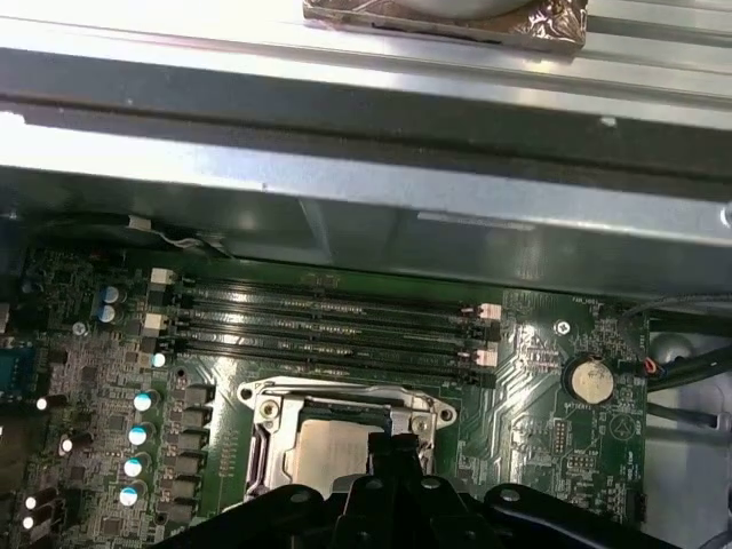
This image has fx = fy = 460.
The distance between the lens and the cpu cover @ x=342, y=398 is 0.210m.
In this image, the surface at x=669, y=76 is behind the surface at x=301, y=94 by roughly 0.191m.
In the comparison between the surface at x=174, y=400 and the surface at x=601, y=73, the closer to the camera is the surface at x=174, y=400.
